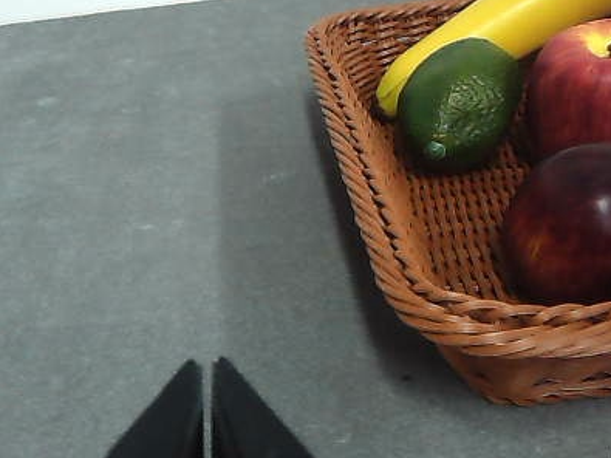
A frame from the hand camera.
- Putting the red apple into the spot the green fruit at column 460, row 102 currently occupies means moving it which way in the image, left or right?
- Left
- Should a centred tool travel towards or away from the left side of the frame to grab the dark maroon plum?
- Away from
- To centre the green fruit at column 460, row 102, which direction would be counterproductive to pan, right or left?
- Left
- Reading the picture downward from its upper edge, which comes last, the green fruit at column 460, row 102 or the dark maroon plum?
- The dark maroon plum
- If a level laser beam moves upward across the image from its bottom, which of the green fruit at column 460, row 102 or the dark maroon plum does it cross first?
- The dark maroon plum
